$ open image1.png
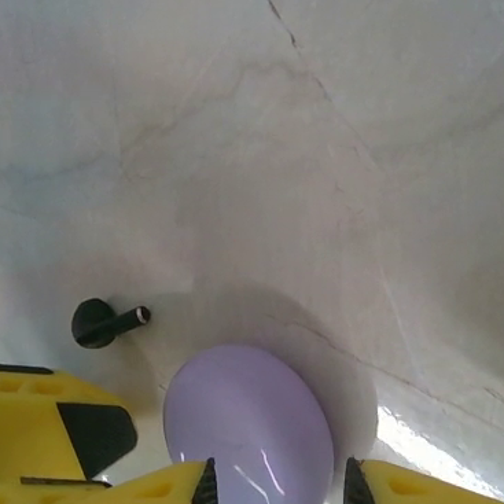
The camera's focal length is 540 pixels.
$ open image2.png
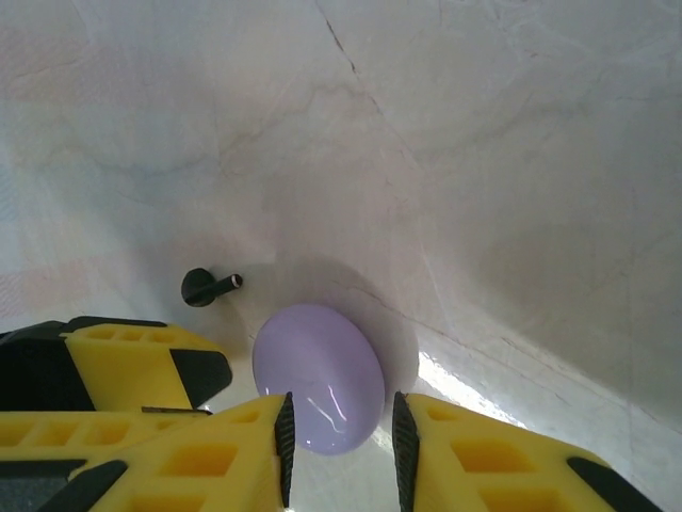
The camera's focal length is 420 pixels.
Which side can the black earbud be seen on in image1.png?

left

